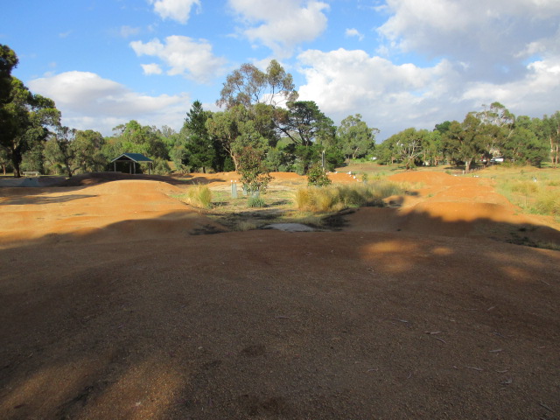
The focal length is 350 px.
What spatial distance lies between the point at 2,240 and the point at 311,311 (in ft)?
28.9

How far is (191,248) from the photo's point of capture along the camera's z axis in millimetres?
7406

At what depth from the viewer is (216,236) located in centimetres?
962

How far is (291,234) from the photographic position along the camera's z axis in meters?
9.43

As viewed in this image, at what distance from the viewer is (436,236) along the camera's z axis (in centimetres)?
877

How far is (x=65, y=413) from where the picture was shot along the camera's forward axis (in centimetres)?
238

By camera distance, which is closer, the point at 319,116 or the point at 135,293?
the point at 135,293

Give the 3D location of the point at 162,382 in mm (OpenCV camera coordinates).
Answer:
(-895, 1315, 2660)

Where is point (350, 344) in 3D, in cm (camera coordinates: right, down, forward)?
(66, 126, 329)

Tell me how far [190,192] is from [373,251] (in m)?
14.5

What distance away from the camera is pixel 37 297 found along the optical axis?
4578mm

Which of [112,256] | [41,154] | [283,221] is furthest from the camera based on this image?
[41,154]

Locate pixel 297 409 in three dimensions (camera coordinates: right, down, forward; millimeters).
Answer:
(121, 1343, 2359)

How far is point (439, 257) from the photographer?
640 centimetres

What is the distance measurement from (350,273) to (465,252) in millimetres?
2670

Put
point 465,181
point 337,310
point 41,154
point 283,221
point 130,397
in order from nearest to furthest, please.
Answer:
point 130,397 → point 337,310 → point 283,221 → point 465,181 → point 41,154

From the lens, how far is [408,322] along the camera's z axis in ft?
12.4

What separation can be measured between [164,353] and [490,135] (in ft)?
166

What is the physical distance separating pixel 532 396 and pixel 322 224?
1036 cm

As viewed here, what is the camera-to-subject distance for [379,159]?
61.5 meters

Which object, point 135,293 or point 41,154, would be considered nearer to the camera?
point 135,293

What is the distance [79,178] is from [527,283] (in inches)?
1459
